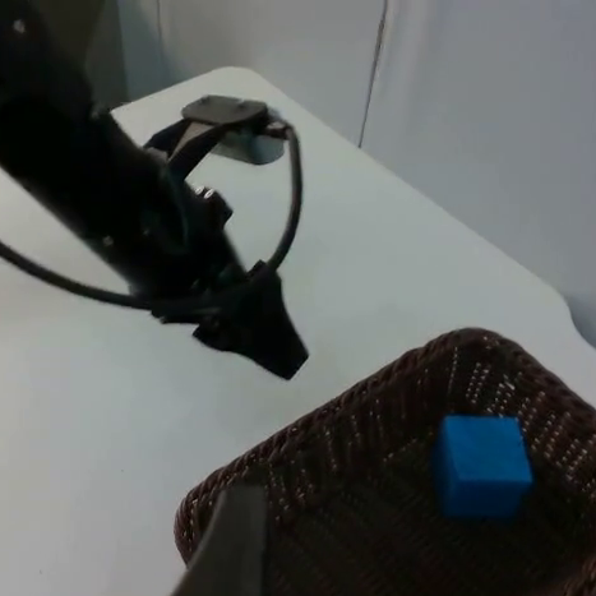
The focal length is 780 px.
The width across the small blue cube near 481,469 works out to 7 centimetres.
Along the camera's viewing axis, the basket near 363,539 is 54 centimetres out.
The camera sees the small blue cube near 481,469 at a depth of 51 centimetres.
